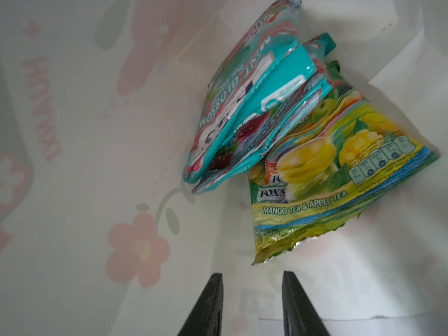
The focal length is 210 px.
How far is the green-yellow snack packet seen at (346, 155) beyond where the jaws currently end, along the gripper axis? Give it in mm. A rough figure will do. 85 mm
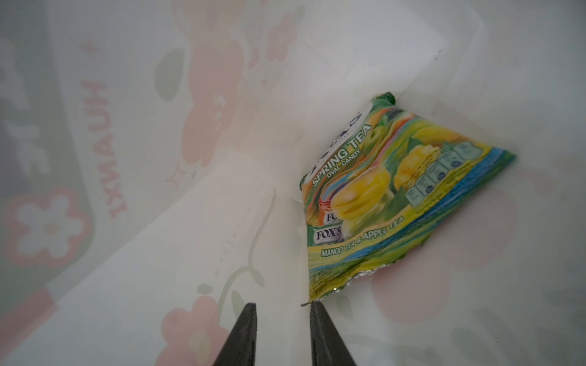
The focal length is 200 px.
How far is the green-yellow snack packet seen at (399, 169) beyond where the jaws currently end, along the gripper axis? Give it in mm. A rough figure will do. 93 mm
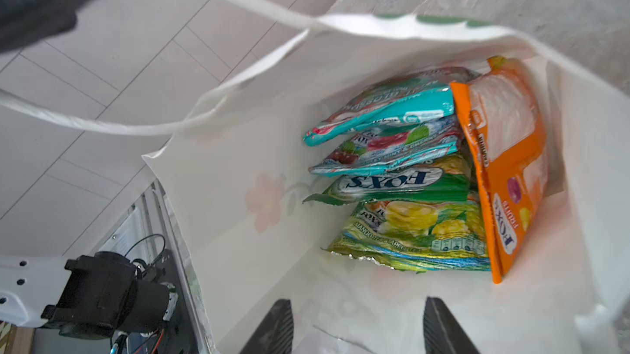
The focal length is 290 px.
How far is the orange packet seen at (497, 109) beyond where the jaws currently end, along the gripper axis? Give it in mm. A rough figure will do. 132 mm
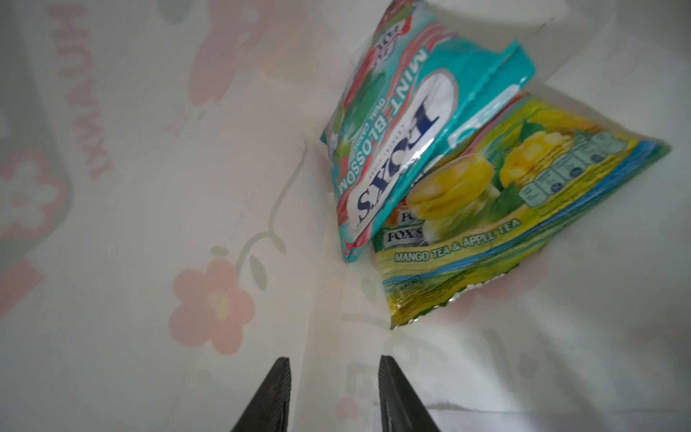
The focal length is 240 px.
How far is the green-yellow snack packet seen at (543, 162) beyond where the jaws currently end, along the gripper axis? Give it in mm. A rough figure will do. 60 mm
